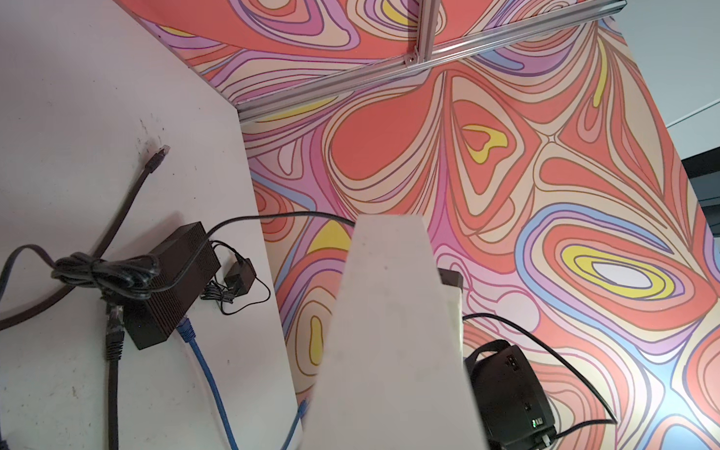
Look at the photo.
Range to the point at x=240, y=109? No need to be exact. 79 cm
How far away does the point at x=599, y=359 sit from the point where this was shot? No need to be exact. 66 cm
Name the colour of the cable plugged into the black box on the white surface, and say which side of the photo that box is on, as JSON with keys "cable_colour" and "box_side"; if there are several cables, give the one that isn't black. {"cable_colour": "blue", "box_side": "left"}
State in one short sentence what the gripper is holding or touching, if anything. The gripper does not appear to be holding anything.
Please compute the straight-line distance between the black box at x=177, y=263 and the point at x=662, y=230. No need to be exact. 90 cm
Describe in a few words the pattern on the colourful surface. swirling, psychedelic loops and curves
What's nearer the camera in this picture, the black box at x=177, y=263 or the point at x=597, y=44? the black box at x=177, y=263
